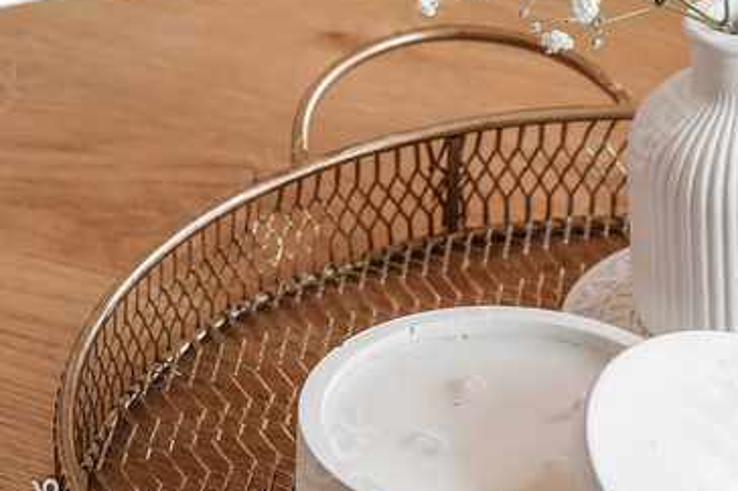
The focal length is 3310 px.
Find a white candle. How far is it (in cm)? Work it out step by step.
Location: (465, 425)
Endpoints: (325, 423), (574, 425)
Size in the image = √((574 - 325)² + (425 - 423)²) = 249 px
True size ≈ 7.4 cm
Depth = focal length · true size / size in the image = 3310 · 7.4 / 249 = 98.4 cm
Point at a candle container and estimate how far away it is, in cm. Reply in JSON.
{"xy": [459, 467], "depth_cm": 95.8}
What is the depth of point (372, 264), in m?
1.131
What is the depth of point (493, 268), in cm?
113.1
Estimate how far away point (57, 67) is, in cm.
121.5
